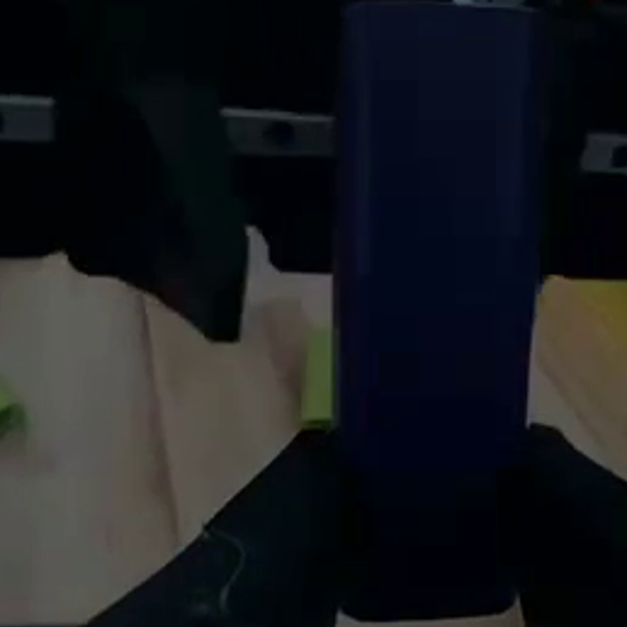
The actual length of the dark purple rectangular bar at (445,81) is close to 7 centimeters.
The z-distance from the camera to the dark purple rectangular bar at (445,81) is 9 centimeters.
The dark purple rectangular bar at (445,81) has a width of 2 centimeters.
